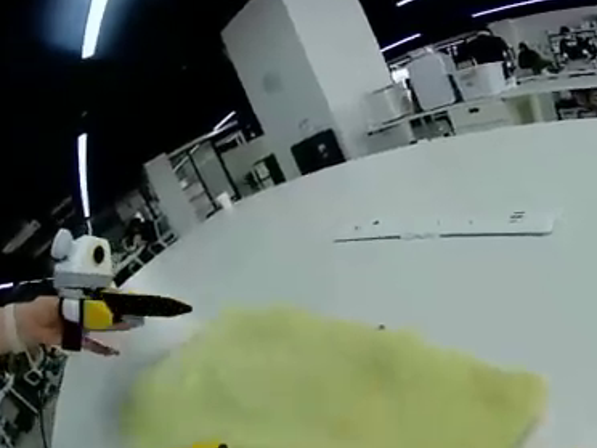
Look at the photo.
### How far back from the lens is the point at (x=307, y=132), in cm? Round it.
The point at (x=307, y=132) sits about 297cm away.

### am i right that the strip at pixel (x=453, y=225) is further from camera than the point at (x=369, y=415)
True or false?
true

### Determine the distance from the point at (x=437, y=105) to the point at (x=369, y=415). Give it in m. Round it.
Close to 2.37m.

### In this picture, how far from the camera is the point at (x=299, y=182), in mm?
About 1245mm from the camera.

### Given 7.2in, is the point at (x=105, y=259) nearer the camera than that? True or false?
false

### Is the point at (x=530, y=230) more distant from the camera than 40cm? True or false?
false

